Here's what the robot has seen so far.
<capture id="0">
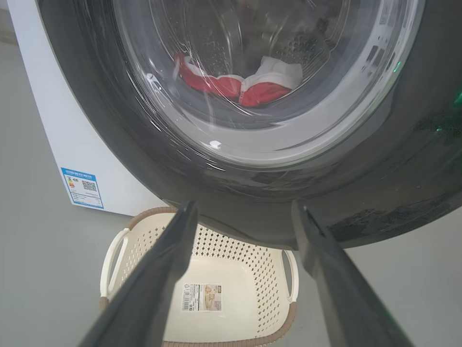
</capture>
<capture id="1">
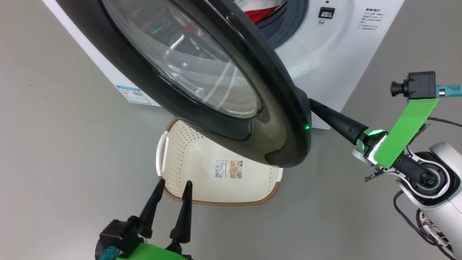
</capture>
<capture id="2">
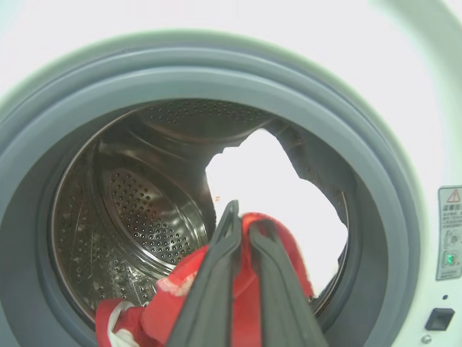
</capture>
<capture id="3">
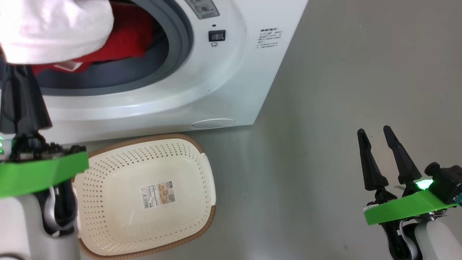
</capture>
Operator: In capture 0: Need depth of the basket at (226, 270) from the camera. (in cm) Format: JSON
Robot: {"value_cm": 54.0}
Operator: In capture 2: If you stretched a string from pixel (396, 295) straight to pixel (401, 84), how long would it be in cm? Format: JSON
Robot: {"value_cm": 14.9}
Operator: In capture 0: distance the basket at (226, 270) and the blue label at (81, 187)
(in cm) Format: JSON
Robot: {"value_cm": 36.7}
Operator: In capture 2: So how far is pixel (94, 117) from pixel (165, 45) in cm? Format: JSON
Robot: {"value_cm": 5.7}
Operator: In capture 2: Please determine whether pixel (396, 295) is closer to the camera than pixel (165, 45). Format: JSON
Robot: {"value": false}
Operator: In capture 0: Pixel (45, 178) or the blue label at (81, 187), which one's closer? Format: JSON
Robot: {"value": "blue label at (81, 187)"}
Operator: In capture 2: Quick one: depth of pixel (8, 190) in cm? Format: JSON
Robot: {"value_cm": 14.7}
